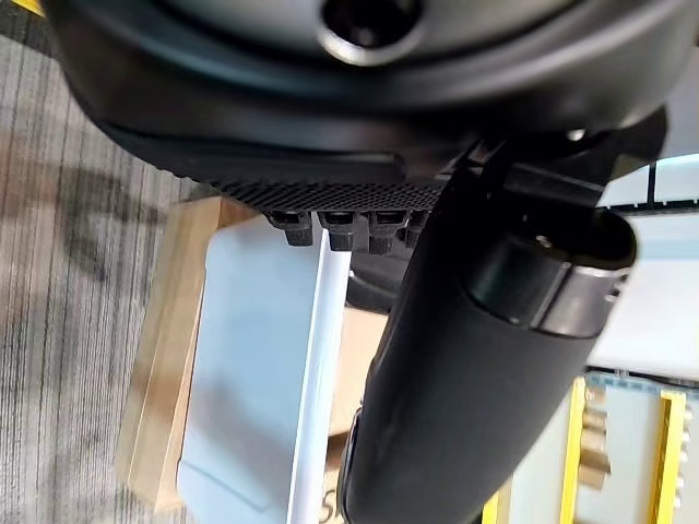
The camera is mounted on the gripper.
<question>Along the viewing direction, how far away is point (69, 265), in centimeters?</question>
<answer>52.0 centimeters</answer>
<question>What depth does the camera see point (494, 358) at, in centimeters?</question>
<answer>6.7 centimeters</answer>
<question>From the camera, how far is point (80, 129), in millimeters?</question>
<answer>522 millimeters</answer>
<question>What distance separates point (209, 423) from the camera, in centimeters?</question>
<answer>45.3 centimeters</answer>
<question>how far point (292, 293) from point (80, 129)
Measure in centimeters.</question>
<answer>46.3 centimeters</answer>
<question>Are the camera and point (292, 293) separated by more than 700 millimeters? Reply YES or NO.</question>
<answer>NO</answer>
